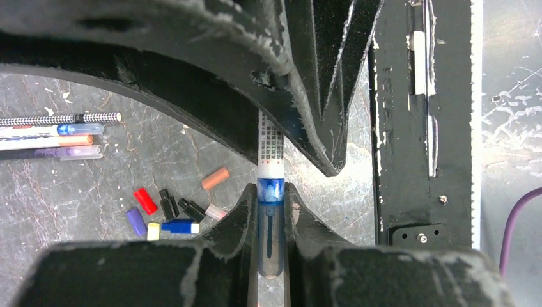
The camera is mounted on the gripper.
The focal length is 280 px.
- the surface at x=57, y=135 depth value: 28.6 cm
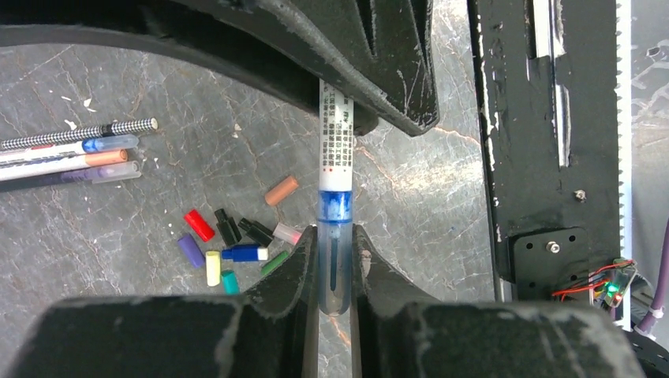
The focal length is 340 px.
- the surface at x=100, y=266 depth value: 31.8 cm
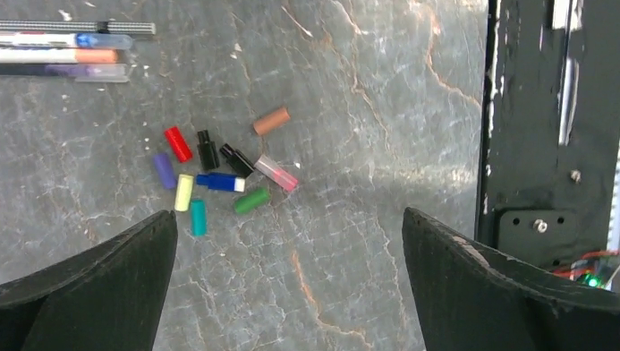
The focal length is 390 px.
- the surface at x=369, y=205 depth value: 34.9 cm
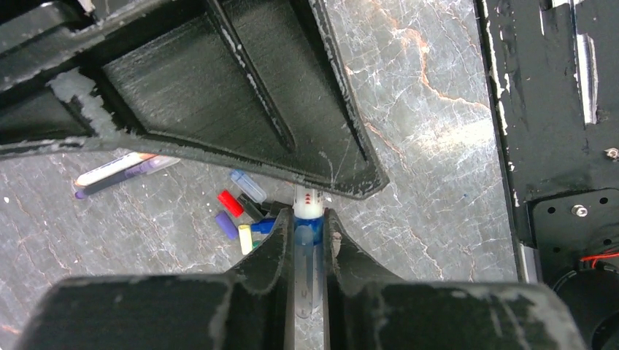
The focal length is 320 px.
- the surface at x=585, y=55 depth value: 24.6 cm
